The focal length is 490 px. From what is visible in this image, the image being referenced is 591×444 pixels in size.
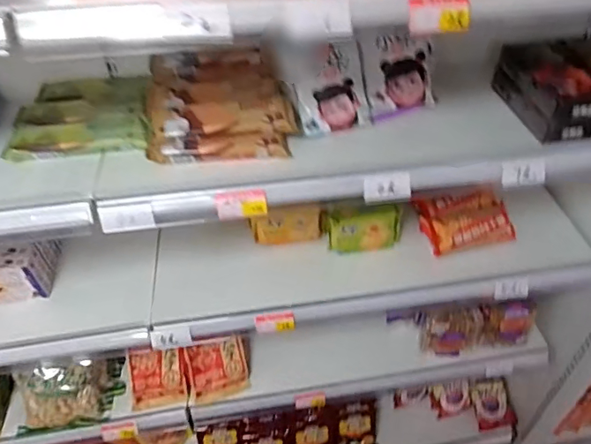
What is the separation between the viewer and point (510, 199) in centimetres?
101.6

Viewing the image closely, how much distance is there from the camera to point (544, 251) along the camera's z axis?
1.001 m

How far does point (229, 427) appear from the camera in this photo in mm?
1352

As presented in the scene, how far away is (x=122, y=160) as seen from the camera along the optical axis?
756 millimetres

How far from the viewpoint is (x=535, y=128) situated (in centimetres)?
73.3

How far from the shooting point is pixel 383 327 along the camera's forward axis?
3.955 ft

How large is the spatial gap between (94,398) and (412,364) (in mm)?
747

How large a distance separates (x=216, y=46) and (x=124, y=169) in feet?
0.931

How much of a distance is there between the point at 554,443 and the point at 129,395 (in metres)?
1.113

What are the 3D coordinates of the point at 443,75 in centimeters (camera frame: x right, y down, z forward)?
(26.8, -26.0, 87.4)

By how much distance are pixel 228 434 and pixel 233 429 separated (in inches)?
0.84

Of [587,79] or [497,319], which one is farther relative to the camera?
[497,319]

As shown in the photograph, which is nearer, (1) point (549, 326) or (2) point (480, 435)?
(1) point (549, 326)

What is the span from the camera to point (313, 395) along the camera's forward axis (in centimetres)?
111.6

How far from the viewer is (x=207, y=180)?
2.420 feet

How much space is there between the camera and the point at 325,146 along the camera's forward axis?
772mm

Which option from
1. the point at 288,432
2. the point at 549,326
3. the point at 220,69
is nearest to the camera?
the point at 220,69

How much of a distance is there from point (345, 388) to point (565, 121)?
2.817 feet

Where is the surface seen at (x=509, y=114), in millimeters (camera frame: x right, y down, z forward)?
(350, -173, 780)

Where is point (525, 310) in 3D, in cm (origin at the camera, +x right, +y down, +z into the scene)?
(53.2, 20.5, 108.0)

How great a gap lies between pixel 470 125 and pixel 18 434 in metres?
1.136

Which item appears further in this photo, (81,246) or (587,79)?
(81,246)

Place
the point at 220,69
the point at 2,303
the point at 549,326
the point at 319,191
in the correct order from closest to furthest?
the point at 319,191
the point at 220,69
the point at 2,303
the point at 549,326
